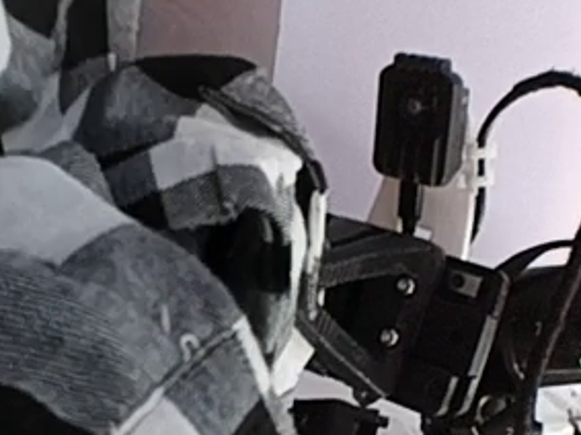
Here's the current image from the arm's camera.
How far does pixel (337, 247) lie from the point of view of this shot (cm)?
25.6 cm.
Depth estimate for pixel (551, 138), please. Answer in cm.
71.6 cm.
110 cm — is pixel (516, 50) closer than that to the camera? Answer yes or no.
Yes.
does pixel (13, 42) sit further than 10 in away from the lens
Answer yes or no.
No.
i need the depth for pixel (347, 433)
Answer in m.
0.543 m.
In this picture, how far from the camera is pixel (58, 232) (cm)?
11.3 cm.
